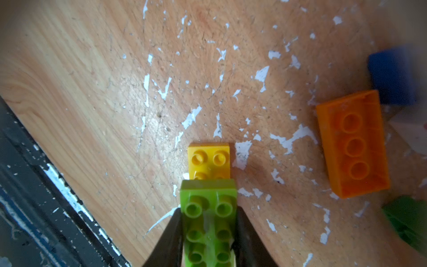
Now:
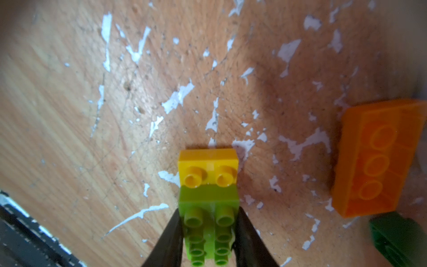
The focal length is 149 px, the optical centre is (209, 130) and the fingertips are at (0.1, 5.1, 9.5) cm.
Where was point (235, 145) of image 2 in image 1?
[237, 146]
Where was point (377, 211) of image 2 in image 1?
[374, 190]
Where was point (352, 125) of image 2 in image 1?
[322, 117]
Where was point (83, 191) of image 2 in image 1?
[131, 195]
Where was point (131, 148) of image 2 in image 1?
[163, 157]
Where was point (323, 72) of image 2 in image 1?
[292, 83]
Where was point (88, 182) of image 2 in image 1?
[134, 187]
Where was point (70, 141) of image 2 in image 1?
[124, 157]
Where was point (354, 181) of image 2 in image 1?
[339, 163]
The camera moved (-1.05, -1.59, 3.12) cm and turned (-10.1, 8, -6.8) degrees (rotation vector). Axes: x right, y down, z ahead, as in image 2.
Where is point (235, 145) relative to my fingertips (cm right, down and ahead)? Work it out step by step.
Match in image 1: (237, 146)
Lens distortion: small
With the camera's turn undone = (237, 146) rotated by (10.1, -8, 6.8) degrees = (215, 122)
Shift in y = 122 - 145 = -23 px
Pixels from centre = 122 - 130 = -8 px
Depth = (focal length * move down - pixels from centre * move ahead) / shift = (149 * (-1.59) - (-8) * 3.12) / (-23) = (-236.91 - (-24.96)) / (-23) = -211.95 / (-23) = 9.2 cm
Right of the camera = (x - centre x) * depth / focal length = (235 - 209) * 9.2 / 149 = 1.6 cm
Down from the camera = (y - centre y) * depth / focal length = (145 - 130) * 9.2 / 149 = 0.9 cm
Offset = (right, down, depth) - fingertips = (1.6, 0.9, 9.2) - (0.1, 5.1, 9.5) = (1.5, -4.2, -0.3) cm
Would closing now pinch that exact spot? no
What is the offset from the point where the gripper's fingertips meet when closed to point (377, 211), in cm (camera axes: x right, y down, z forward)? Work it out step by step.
Match in image 1: (374, 190)
Lens distortion: small
With the camera's turn undone = (374, 190) rotated by (10.1, -8, 6.8) degrees = (321, 170)
Shift in x = 321 - 377 = -56 px
Pixels from centre = 321 - 209 = 112 px
Depth = (focal length * move right - pixels from centre * move ahead) / shift = (149 * (-1.05) - 112 * 3.12) / (-56) = (-156.45 - 349.44) / (-56) = -505.89 / (-56) = 9.0 cm
Right of the camera ≈ 10.2 cm
Down from the camera ≈ 4.6 cm
Offset = (right, down, depth) - fingertips = (10.2, 4.6, 9.0) - (0.1, 5.1, 9.5) = (10.1, -0.5, -0.5) cm
Would closing now pinch that exact spot? no
